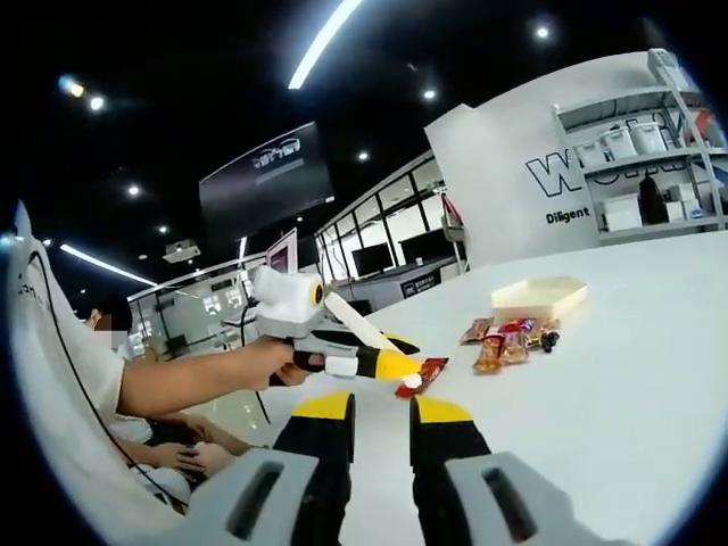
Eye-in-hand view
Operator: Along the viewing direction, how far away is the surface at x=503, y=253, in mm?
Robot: 2523 millimetres
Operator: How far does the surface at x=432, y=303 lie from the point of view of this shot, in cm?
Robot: 71.6 centimetres
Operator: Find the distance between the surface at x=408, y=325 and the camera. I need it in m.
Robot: 0.561 metres
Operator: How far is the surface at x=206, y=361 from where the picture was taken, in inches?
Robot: 8.8 inches
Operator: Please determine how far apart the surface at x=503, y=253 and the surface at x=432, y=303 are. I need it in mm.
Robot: 2279 millimetres
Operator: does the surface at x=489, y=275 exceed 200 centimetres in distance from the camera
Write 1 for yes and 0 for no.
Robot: 0
